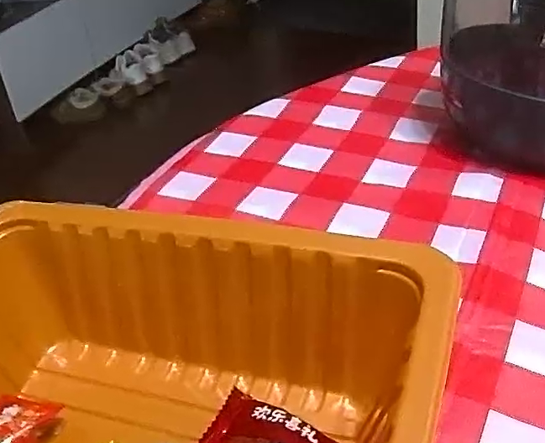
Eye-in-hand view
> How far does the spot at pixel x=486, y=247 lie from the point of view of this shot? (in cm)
The estimated depth of the spot at pixel x=486, y=247 from the camera is 32.2 cm.
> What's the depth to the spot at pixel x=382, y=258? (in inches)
The spot at pixel x=382, y=258 lies at roughly 9.1 in from the camera.
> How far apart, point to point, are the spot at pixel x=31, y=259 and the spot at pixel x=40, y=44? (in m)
The spot at pixel x=31, y=259 and the spot at pixel x=40, y=44 sit about 1.947 m from each other.
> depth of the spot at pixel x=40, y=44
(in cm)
The spot at pixel x=40, y=44 has a depth from the camera of 199.6 cm.
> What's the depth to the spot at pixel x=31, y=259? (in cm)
The spot at pixel x=31, y=259 is at a depth of 28.4 cm.
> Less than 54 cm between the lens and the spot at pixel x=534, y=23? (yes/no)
Yes.
